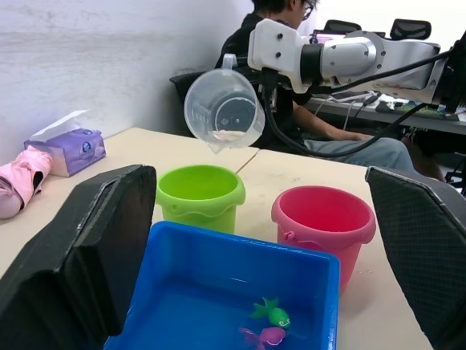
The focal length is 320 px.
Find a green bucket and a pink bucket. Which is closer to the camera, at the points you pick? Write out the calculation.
Green bucket: pixel (194, 205), depth ≈ 33.8 cm
Pink bucket: pixel (321, 218), depth ≈ 37.5 cm
Compare the depths: 33.8 < 37.5
Closer: green bucket
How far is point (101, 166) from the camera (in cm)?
64.9
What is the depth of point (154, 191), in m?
0.099
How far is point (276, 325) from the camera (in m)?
0.284
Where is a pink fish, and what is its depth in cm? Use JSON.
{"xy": [271, 336], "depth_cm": 26.6}
